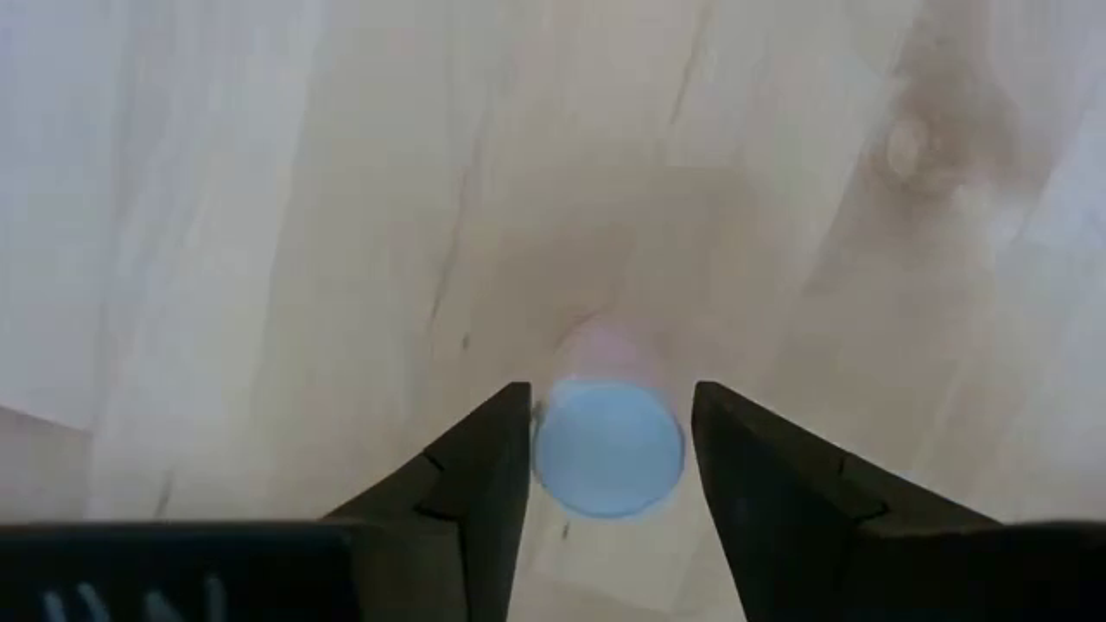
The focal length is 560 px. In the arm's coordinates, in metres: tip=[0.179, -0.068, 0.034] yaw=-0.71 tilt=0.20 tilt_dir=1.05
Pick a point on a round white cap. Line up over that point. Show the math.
Round white cap: at (607, 446)
Spot straight below the gripper: (609, 413)
Offset right in the picture: about -0.001 m
Offset up in the picture: about -0.001 m
Picture right, in the arm's axes = (cos(yaw), sin(yaw)) = (cos(-0.71), sin(-0.71)) = (0.758, -0.652)
Picture up, in the arm's axes = (-sin(yaw), cos(yaw)) = (0.652, 0.758)
Move = offset right * picture right + offset up * picture up = -0.001 * (0.758, -0.652) + (-0.001) * (0.652, 0.758) = (-0.001, 0.000) m
New position = tip + move = (0.179, -0.068) + (-0.001, 0.000) = (0.178, -0.068) m
Distance to move = sqrt((-0.001)^2 + 0.000^2) = 0.001 m
Lined up to begin with (within 0.02 m)? 0.001 < 0.02, so yes
